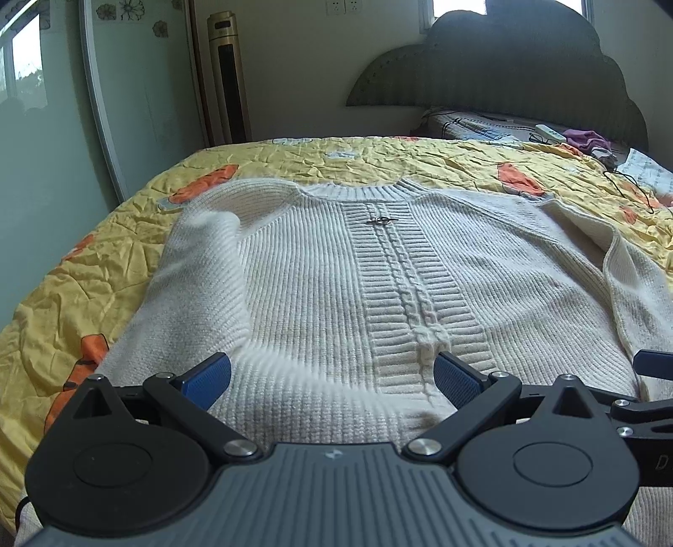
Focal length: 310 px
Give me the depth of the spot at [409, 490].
The camera is 4.7 centimeters from the spot at [409, 490].
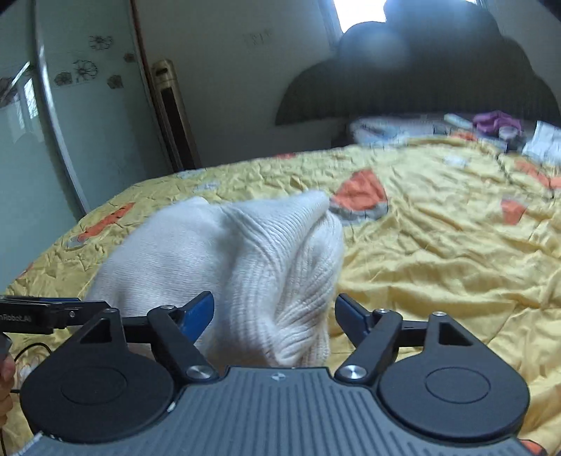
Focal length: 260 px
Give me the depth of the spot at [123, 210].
The camera is 59.0 centimeters from the spot at [123, 210].
